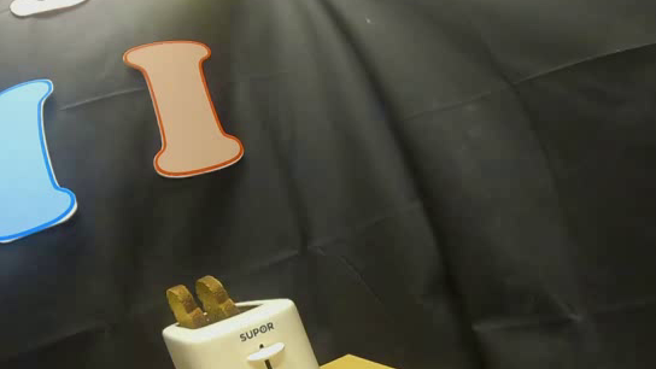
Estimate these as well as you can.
### How much distance separates the camera from the spot at pixel <185, 109>? (Unit: cm)
67.5 cm

### How much distance separates the camera from the spot at pixel <12, 82>? (Unit: cm)
51.7 cm

### How much distance separates the camera from the spot at pixel <203, 109>? (Unit: cm)
69.5 cm

### How much distance separates the camera from the spot at pixel <452, 60>? (Unit: cm)
51.5 cm

### How much distance separates the camera from the spot at pixel <362, 247>? (Unit: cm)
63.9 cm

### How much distance separates the camera from the spot at pixel <409, 244>? (Unit: cm)
57.9 cm

### How far is the spot at pixel <452, 60> to the spot at pixel <409, 244>? (Unit: cm)
32.1 cm

### If you measured straight from the spot at pixel <185, 109> to the spot at pixel <362, 247> with a ruler, what would you get? (Unit: cm)
42.8 cm

